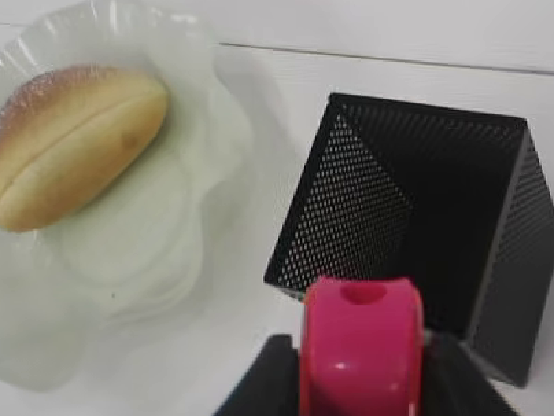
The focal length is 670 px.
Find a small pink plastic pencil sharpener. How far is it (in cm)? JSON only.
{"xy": [358, 396], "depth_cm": 10.3}
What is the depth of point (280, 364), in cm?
10.4
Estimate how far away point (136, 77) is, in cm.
37.4
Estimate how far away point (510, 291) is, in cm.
22.8
